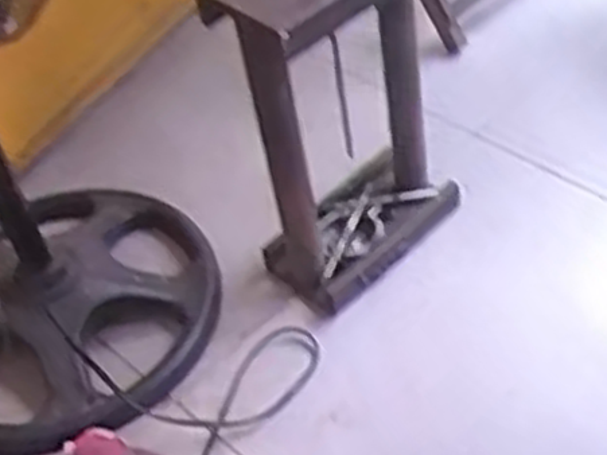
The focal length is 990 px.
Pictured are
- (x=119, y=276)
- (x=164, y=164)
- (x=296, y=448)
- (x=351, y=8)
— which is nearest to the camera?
(x=351, y=8)

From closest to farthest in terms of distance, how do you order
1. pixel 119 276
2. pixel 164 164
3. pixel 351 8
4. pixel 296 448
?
pixel 351 8
pixel 296 448
pixel 119 276
pixel 164 164

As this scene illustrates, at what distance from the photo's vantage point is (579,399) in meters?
1.12

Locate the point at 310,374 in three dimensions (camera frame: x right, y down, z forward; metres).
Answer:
(0.009, 0.182, 1.239)

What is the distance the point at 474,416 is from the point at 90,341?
511 mm

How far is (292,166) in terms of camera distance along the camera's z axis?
1.20 meters

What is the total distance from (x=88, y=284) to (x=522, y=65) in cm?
75.3

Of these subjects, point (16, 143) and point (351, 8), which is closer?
point (351, 8)

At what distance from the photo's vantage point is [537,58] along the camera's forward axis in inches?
62.12

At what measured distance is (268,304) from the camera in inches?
51.47

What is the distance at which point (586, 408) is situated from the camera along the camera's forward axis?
43.78 inches

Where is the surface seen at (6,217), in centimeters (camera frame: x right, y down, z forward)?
(-38.2, -1.4, 132.6)

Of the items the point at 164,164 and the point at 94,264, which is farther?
the point at 164,164

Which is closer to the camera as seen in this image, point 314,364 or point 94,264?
point 314,364

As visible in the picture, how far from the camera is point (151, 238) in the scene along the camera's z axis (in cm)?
147.5

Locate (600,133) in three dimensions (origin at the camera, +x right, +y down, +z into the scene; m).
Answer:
(0.453, -0.142, 1.478)

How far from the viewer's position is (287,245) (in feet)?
4.21

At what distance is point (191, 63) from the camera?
65.29 inches

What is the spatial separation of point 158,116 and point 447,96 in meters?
0.47

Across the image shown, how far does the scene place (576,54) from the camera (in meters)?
1.58

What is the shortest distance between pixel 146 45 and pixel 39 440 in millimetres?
678

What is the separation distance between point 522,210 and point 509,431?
362 mm

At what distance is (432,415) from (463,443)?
5.2 centimetres
